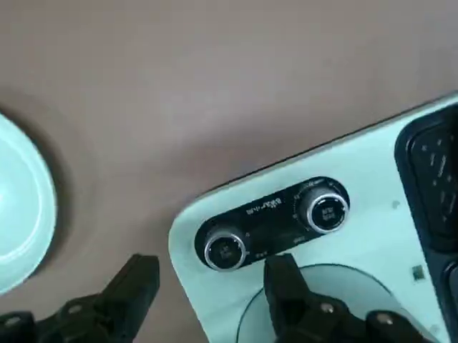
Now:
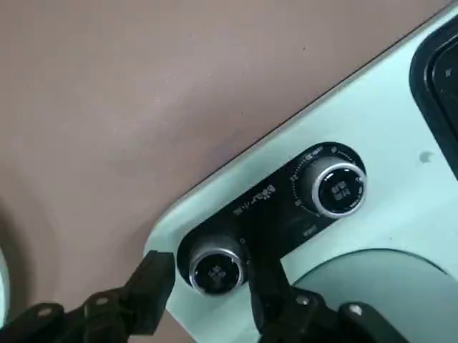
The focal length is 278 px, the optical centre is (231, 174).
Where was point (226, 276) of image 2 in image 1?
[231, 255]
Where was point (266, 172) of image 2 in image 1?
[277, 188]
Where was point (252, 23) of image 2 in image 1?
[291, 74]
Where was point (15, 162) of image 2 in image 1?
[83, 133]
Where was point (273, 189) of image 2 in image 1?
[280, 201]
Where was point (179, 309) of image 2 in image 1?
[186, 275]
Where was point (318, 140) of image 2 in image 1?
[321, 174]
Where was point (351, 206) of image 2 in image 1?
[332, 226]
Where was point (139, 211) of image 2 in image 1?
[168, 194]
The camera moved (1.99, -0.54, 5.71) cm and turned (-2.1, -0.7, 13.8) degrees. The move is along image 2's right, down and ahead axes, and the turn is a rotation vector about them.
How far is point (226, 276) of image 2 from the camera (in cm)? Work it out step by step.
Match in image 1: (231, 255)
Lens distortion: small
Without the rotation = (231, 255) rotated by (2.1, 0.7, -13.8) degrees = (252, 241)
Disparity in y = 241 - 276 = -35 px
Pixels from centre = 241 - 174 = 67 px
Depth = (focal length * move down - pixels from centre * move ahead) / disparity = (278 * (-0.54) - 67 * 5.71) / (-35) = (-150.12 - 382.57) / (-35) = -532.69 / (-35) = 15.2 cm
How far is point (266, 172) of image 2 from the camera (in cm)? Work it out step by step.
Match in image 1: (277, 188)
Lens distortion: small
Without the rotation = (277, 188) rotated by (2.1, 0.7, -13.8) degrees = (281, 166)
Disparity in x = 281 - 266 = 15 px
Pixels from centre = 281 - 231 = 50 px
Depth = (focal length * move right - pixels from centre * move ahead) / disparity = (278 * 1.99 - 50 * 5.71) / 15 = (553.22 - 285.5) / 15 = 267.72 / 15 = 17.8 cm
